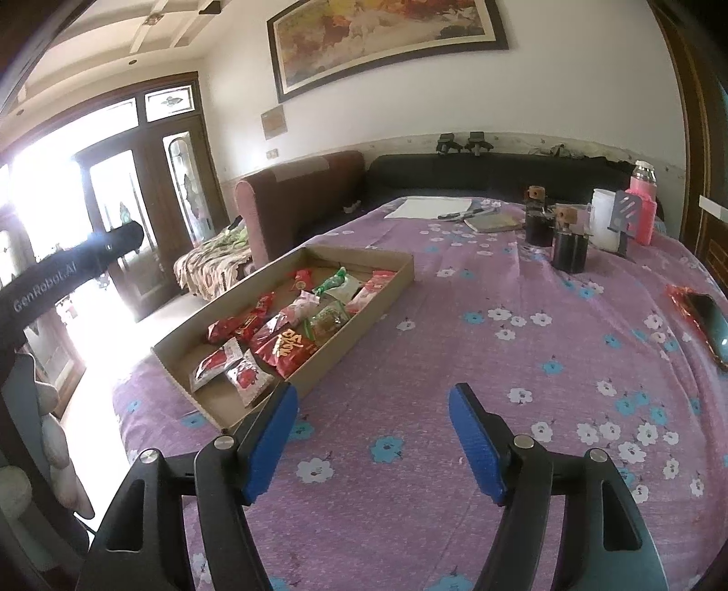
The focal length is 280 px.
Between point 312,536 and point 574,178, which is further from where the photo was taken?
point 574,178

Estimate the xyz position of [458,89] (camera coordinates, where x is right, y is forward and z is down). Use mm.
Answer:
(539, 1251, -1376)

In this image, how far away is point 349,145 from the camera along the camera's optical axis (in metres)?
1.856

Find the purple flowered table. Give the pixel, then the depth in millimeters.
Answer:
(455,364), 238 millimeters

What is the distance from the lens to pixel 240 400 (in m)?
0.230

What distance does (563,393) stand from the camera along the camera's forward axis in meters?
0.185

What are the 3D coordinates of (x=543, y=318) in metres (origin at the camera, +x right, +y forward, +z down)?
(0.188, 0.265, 0.006)

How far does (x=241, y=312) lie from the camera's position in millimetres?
367

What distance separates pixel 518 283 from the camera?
1.064 feet

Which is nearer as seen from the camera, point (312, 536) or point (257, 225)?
point (312, 536)

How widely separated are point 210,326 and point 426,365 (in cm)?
24.9

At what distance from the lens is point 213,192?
8.933 ft

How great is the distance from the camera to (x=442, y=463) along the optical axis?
16.3 cm

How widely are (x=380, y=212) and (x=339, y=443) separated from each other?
60.6cm

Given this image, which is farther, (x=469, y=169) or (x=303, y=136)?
(x=303, y=136)

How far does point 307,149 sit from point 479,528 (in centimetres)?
253.0

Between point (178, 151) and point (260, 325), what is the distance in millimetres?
3270

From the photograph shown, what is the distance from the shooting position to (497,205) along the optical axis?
609mm
